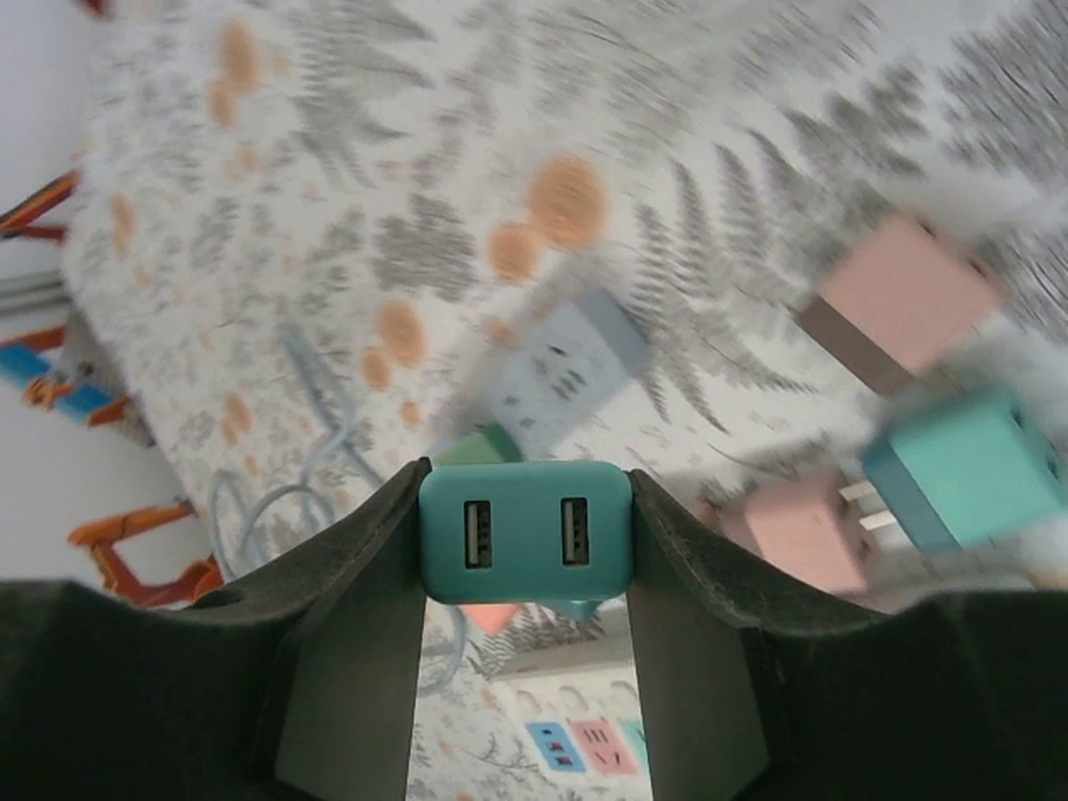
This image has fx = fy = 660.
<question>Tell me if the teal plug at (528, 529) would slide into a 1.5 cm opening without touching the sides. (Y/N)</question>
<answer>N</answer>
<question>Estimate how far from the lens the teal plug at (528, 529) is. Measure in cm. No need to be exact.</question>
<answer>Depth: 12 cm.</answer>
